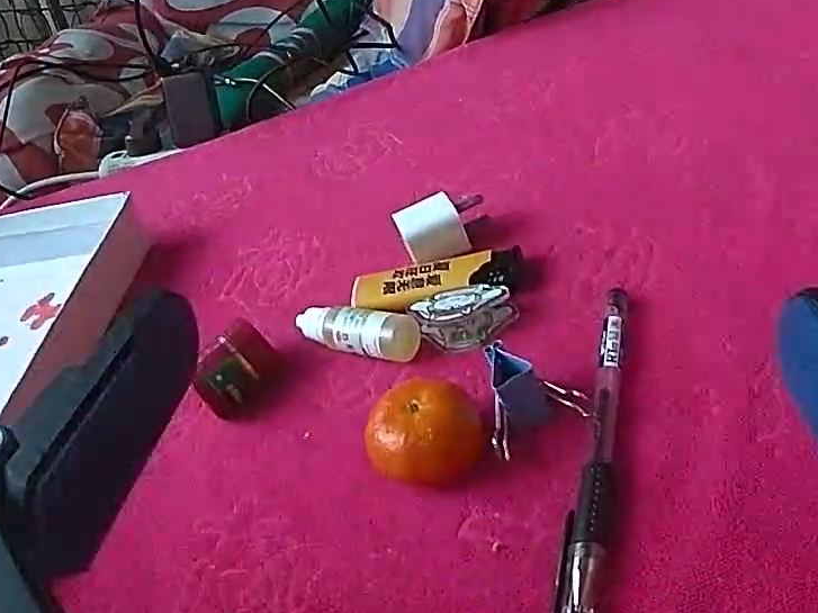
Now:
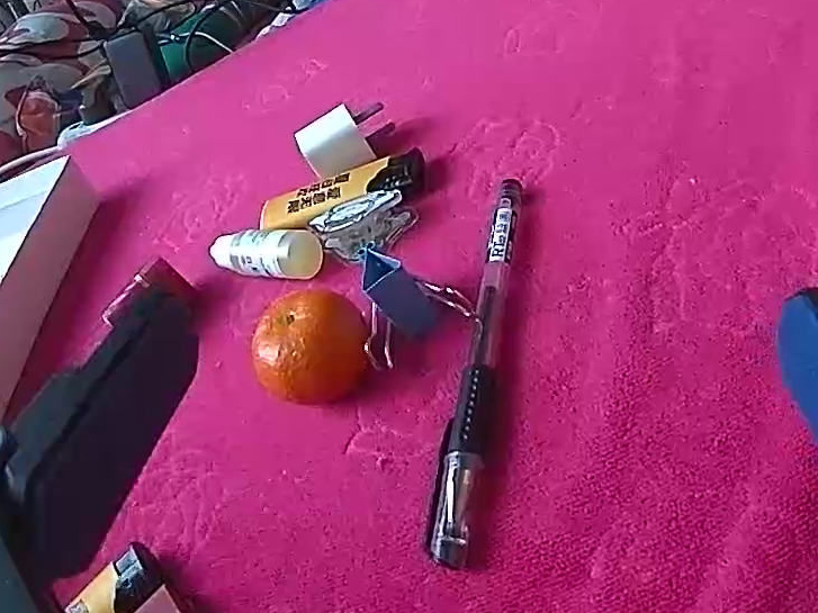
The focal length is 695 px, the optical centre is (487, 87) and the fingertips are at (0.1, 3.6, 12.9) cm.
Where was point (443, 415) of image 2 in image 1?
[560, 507]
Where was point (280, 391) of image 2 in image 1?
[396, 475]
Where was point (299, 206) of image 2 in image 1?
[396, 288]
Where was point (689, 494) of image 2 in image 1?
[791, 581]
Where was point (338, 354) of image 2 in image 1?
[460, 445]
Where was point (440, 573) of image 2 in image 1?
out of view
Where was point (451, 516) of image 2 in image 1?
[577, 600]
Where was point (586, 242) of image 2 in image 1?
[691, 354]
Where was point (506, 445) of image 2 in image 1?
[626, 537]
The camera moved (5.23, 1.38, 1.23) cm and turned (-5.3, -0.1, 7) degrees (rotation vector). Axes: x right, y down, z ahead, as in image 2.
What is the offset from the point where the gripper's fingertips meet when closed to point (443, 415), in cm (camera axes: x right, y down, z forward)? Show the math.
Match in image 1: (560, 507)
Lens distortion: too large to triangulate
Depth: about 19.4 cm
Right of the camera: about -1.3 cm
Down from the camera: about 10.0 cm
Offset = (right, down, depth) - fingertips = (-1.3, 10.0, 19.4) - (0.1, 3.6, 12.9) = (-1.4, 6.4, 6.5) cm
If I closed now, would that point be between the fingertips? no
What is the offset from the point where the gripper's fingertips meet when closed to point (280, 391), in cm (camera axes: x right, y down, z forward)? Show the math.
Match in image 1: (396, 475)
Lens distortion: too large to triangulate
Depth: about 20.4 cm
Right of the camera: about -6.8 cm
Down from the camera: about 9.9 cm
Offset = (right, down, depth) - fingertips = (-6.8, 9.9, 20.4) - (0.1, 3.6, 12.9) = (-6.9, 6.3, 7.5) cm
If I closed now, would that point be between the fingertips? no
